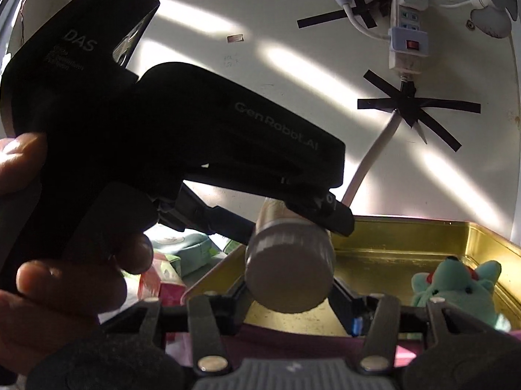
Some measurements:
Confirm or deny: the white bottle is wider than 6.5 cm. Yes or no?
no
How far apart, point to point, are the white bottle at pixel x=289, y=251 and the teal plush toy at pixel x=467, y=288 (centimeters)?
16.3
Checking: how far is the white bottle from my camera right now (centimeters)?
10.5
